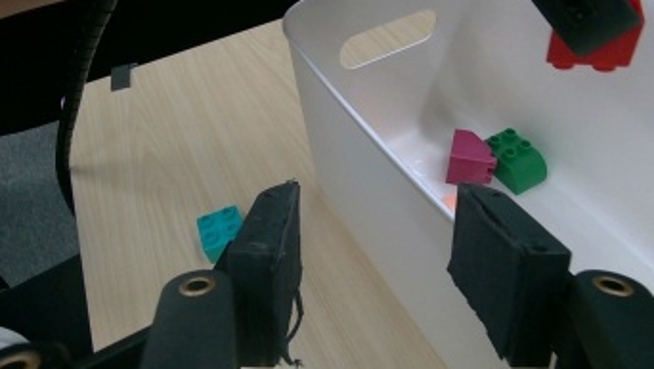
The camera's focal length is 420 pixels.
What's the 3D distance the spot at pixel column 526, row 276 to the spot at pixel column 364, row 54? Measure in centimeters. It's about 42.9 centimeters.
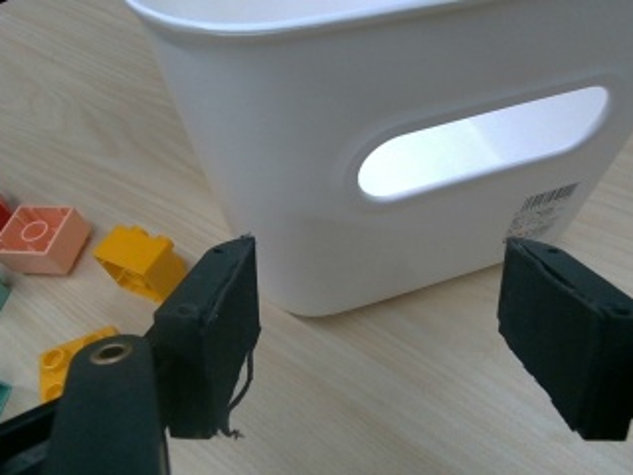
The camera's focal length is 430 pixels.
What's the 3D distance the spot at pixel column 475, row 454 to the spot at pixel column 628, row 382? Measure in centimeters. It's about 11.8 centimeters.
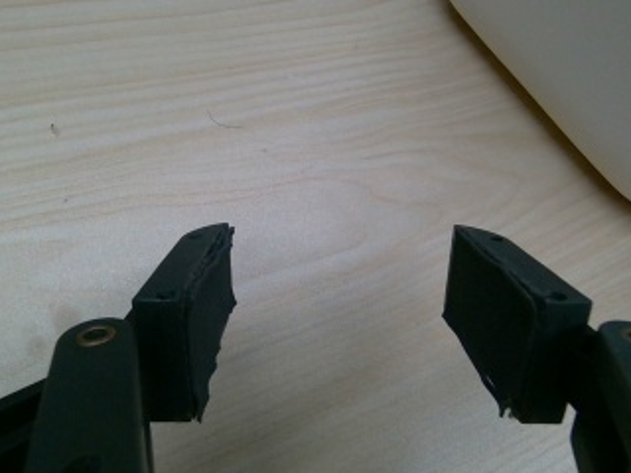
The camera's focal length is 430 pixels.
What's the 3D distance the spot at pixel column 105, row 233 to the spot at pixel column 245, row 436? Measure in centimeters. It's about 7.1 centimeters.
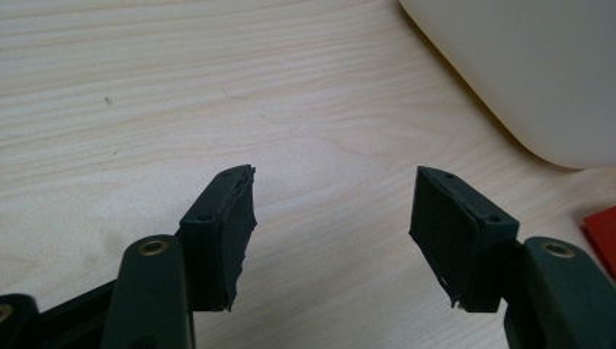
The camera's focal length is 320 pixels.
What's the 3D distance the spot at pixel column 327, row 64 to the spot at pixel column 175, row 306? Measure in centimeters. It's about 15.0 centimeters.
